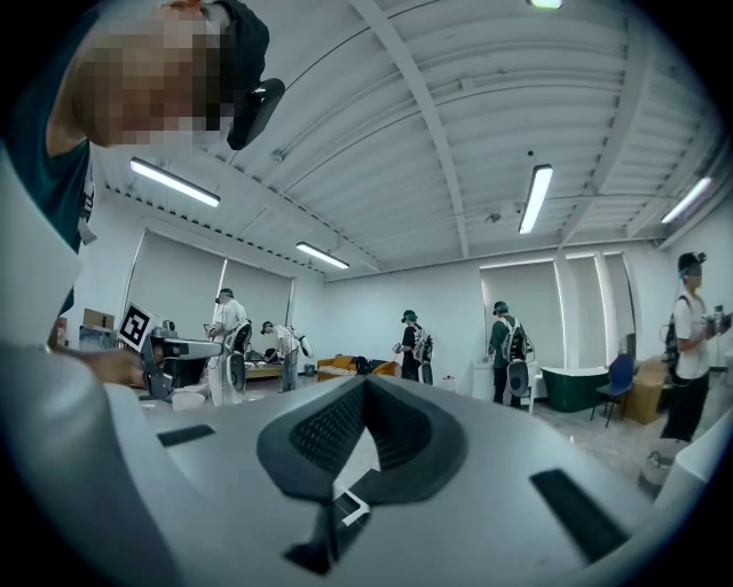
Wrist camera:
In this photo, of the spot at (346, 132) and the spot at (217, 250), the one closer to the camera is the spot at (346, 132).
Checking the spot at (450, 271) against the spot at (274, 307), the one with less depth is the spot at (450, 271).
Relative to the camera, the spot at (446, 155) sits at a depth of one hundred thirteen centimetres.
